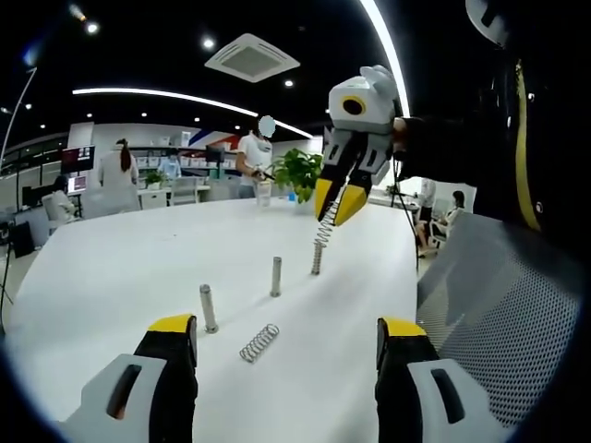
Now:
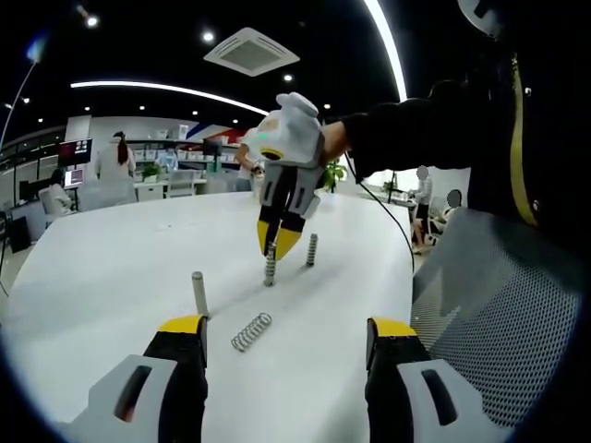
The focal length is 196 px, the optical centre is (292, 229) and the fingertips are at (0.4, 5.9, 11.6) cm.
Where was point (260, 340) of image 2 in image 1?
[268, 351]
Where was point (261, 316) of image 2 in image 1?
[269, 327]
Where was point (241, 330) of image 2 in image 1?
[249, 342]
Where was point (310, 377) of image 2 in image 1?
[319, 385]
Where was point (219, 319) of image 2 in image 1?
[226, 331]
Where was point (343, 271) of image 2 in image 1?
[350, 278]
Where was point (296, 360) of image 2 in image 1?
[304, 369]
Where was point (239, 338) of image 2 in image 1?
[247, 349]
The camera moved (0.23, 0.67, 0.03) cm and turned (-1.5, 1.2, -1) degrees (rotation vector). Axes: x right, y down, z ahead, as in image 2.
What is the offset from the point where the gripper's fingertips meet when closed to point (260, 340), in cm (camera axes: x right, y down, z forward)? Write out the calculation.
In image 1: (268, 351)
Lens distortion: too large to triangulate
Depth ~ 17.2 cm
Right of the camera ~ -3.2 cm
Down from the camera ~ 11.2 cm
From the fingertips = (right, down, depth) - fingertips = (-3.2, 11.2, 17.2) - (0.4, 5.9, 11.6) = (-3.6, 5.3, 5.6) cm
Between the fingers? no
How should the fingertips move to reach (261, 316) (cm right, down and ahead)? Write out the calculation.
In image 1: (269, 327)
Lens distortion: small
Corrected for the turn = (269, 327) rotated by (1.5, -1.2, 1) degrees = (263, 320)
Disparity in y = 320 - 316 = 4 px, too small to triangulate
Depth ~ 20.0 cm
Right of the camera ~ -3.4 cm
Down from the camera ~ 9.6 cm
From the fingertips = (right, down, depth) - fingertips = (-3.4, 9.6, 20.0) - (0.4, 5.9, 11.6) = (-3.8, 3.7, 8.4) cm
Between the fingers? no
